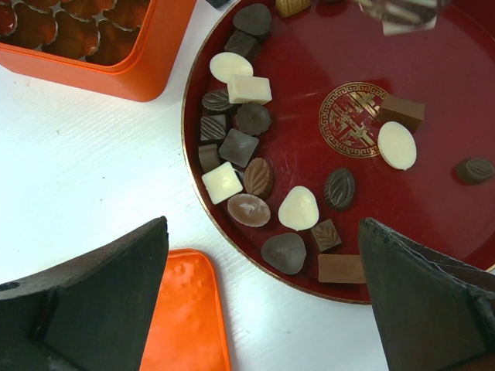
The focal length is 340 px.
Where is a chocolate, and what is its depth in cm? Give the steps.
Position in the image: (284, 247)
Edges: (269, 239), (303, 263)
Span in pixels = √((303 - 269)² + (263 - 239)²) = 42 px
Actual span ≈ 3.1 cm
Depth = focal length · actual span / span in pixels = 340 · 3.1 / 42 = 25.1 cm
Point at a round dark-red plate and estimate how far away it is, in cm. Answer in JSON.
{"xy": [472, 69], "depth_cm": 28.9}
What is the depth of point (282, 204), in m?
0.265
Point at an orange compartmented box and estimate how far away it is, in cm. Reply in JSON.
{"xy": [29, 22], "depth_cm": 30.3}
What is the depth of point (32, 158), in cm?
31.9
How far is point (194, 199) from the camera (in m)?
0.295
